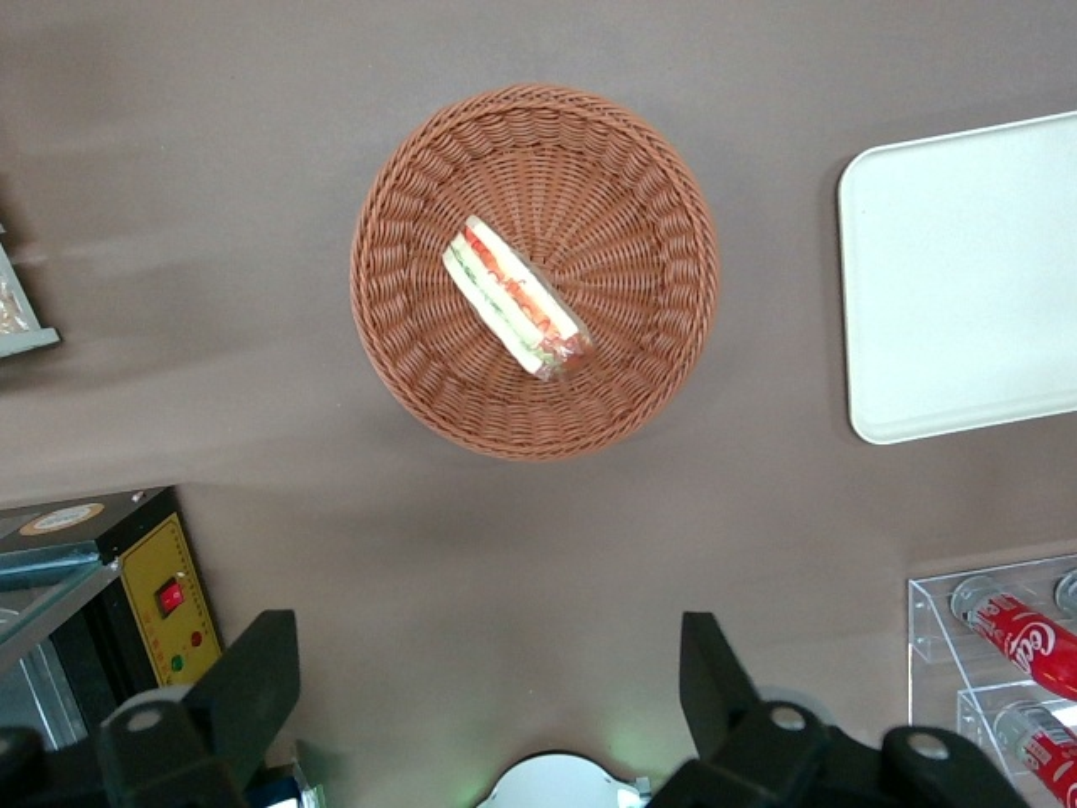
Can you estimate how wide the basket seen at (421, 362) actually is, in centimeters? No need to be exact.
I'd estimate 29 cm.
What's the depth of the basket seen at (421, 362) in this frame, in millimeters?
Depth: 561 mm.
